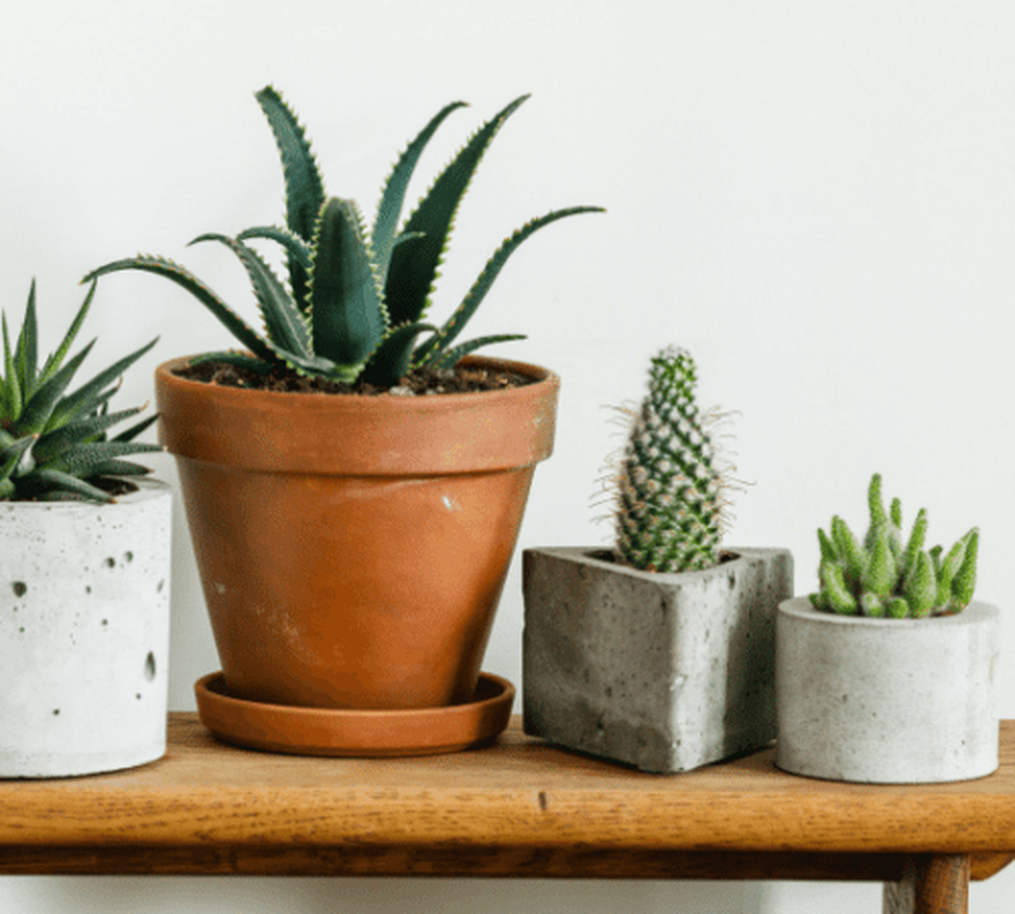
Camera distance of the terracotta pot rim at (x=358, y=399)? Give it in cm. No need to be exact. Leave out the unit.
78
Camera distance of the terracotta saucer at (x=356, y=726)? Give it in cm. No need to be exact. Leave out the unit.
80
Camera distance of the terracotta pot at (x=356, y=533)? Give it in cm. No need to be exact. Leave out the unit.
79
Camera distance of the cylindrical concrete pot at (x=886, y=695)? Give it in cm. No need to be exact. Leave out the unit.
77
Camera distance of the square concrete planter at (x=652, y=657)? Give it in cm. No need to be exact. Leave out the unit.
79
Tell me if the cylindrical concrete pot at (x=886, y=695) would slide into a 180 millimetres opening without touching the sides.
Yes
